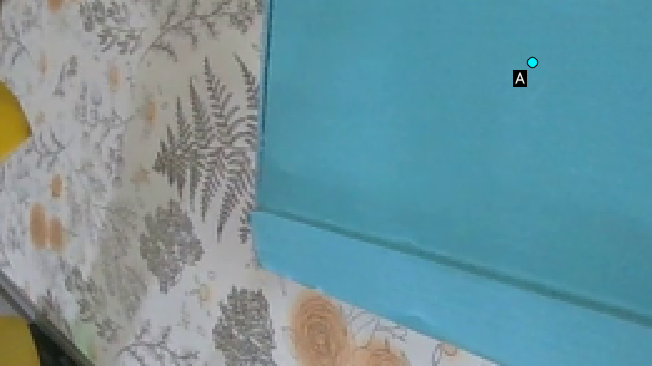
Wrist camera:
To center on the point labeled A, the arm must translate right.
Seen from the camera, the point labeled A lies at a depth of 192 millimetres.
